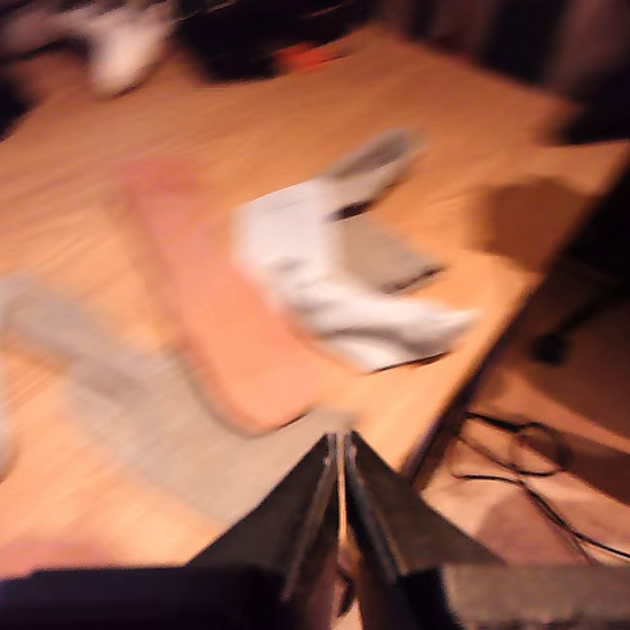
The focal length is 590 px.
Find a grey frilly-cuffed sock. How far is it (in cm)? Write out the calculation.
Position in the image: (137, 399)
Edge pixels: (130, 466), (177, 354)
Apparent size = sqrt((177 - 130)**2 + (466 - 354)**2) = 121 px
Real size ~ 7.0 cm
Depth = focal length * real size / apparent size = 590 * 7.0 / 121 = 34.1 cm
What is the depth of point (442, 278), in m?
0.437
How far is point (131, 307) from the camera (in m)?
0.375
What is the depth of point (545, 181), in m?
0.558
